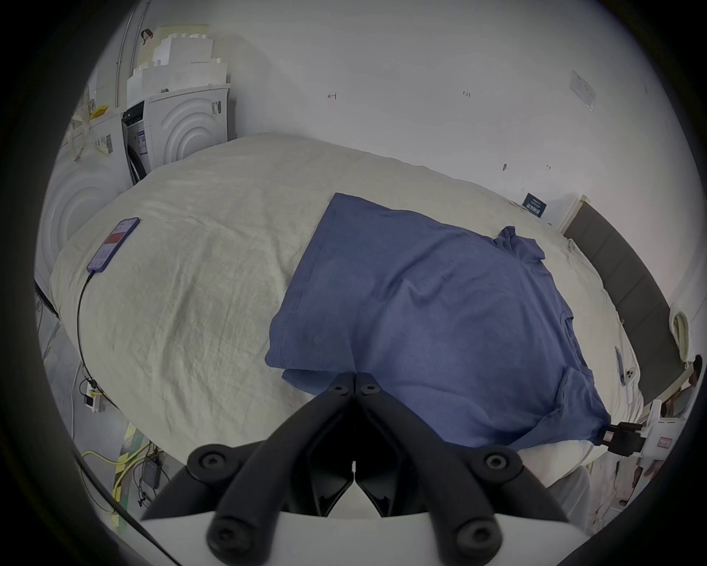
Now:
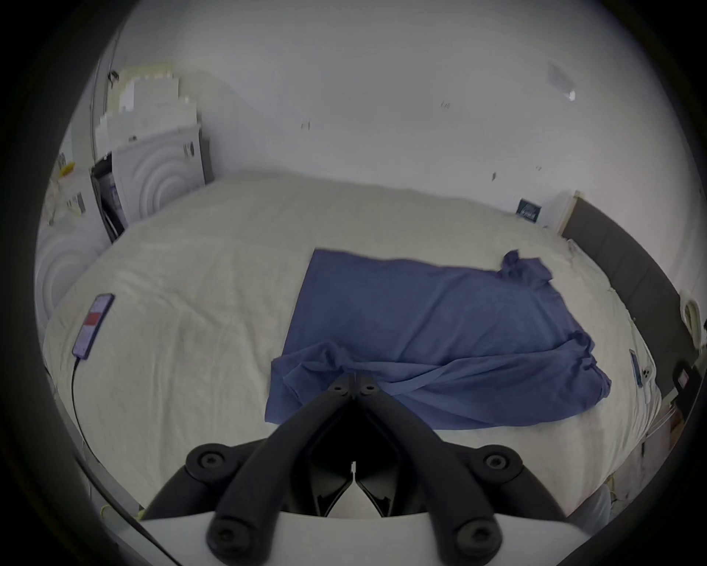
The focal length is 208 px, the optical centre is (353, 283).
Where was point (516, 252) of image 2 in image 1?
[513, 228]
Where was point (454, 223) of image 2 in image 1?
[460, 198]
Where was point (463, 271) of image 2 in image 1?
[461, 231]
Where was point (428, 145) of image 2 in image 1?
[446, 128]
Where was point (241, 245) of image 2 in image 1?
[269, 185]
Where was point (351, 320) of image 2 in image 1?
[362, 244]
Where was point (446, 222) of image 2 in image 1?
[452, 196]
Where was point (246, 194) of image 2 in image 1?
[271, 149]
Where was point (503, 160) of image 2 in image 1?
[515, 153]
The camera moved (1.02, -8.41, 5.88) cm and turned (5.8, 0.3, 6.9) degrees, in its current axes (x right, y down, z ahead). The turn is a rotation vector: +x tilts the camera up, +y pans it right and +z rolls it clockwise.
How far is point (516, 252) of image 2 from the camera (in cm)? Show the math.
Same point in image 1: (513, 228)
Lens distortion: too large to triangulate
Estimated depth ≈ 45.4 cm
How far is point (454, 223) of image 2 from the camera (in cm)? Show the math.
Same point in image 1: (460, 198)
Lens distortion: too large to triangulate
Estimated depth ≈ 62.8 cm
